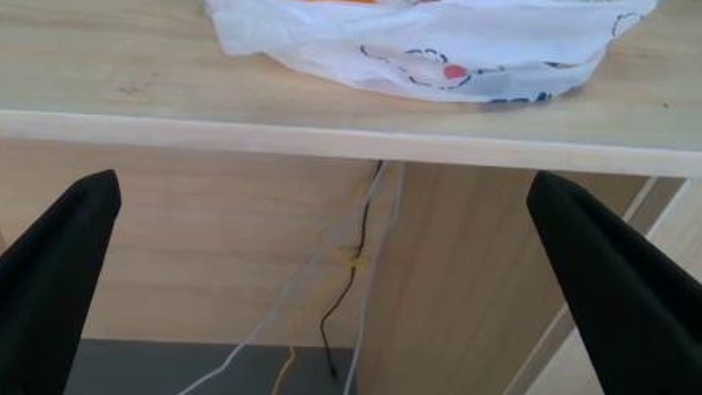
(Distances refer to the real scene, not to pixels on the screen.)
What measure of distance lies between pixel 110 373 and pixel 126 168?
516 millimetres

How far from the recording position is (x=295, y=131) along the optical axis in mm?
280

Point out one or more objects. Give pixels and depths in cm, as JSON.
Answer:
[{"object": "bag", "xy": [482, 5], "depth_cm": 31.0}]

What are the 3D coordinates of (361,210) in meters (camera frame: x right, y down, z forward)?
(0.015, 0.023, 0.923)

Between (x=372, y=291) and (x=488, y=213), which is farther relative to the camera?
(x=372, y=291)

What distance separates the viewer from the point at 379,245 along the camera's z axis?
0.980 meters

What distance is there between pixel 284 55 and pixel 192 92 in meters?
0.061

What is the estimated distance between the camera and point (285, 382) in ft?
3.707

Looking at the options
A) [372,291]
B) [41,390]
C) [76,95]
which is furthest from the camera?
[372,291]

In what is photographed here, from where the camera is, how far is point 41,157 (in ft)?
2.654

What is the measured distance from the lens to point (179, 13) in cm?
37.8

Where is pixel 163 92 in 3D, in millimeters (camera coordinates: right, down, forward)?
(-109, -61, 292)

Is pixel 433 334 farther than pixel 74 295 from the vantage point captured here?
Yes

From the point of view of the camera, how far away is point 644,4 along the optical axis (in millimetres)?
377

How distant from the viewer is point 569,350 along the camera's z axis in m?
0.455

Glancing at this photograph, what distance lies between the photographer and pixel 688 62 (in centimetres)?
42.5

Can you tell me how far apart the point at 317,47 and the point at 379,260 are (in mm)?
705

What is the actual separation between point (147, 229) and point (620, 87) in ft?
2.655
